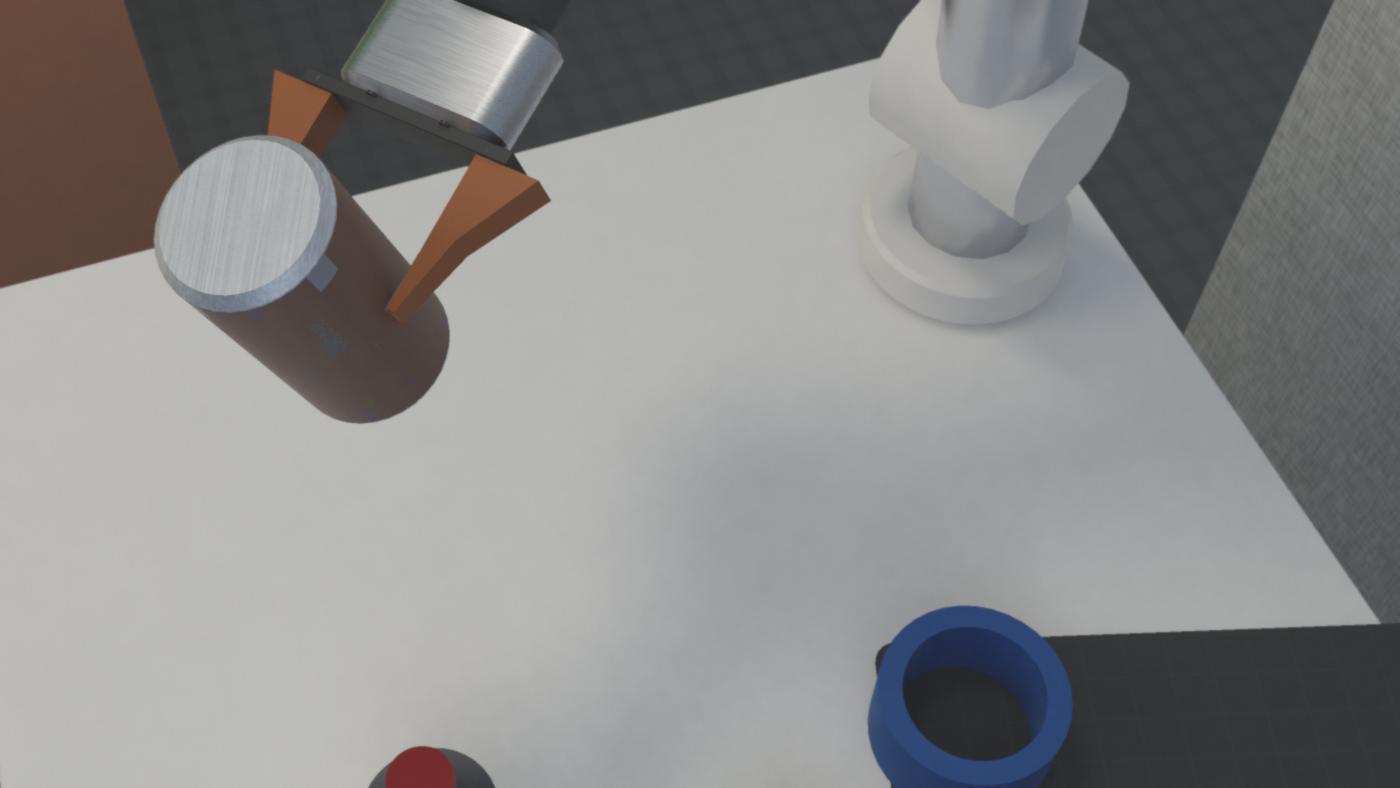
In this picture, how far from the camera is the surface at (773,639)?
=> ~36.8 in.
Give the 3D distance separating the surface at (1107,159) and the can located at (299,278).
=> ~74.3 in.
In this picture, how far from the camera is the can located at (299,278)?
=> ~21.6 in.
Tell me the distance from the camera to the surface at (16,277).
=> ~74.3 in.
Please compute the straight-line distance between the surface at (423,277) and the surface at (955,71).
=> ~17.2 in.
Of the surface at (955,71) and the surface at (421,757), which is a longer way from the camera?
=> The surface at (955,71).
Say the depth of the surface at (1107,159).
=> ~89.9 in.
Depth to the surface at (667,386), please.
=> ~40.6 in.
